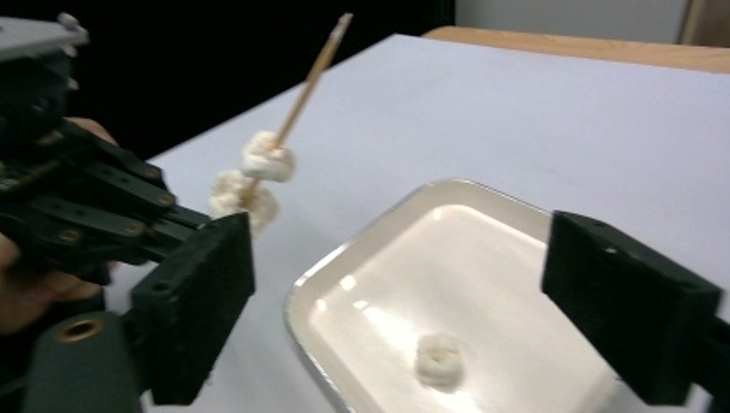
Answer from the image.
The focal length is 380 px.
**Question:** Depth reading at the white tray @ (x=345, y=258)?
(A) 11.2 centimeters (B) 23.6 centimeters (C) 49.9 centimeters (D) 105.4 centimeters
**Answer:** (B)

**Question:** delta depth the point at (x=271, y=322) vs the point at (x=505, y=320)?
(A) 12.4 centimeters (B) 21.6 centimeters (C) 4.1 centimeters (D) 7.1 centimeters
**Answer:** (C)

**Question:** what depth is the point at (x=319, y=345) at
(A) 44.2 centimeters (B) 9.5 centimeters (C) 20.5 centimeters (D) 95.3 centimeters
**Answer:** (C)

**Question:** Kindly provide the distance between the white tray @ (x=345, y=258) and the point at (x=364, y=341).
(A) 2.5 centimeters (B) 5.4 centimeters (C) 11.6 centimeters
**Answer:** (B)

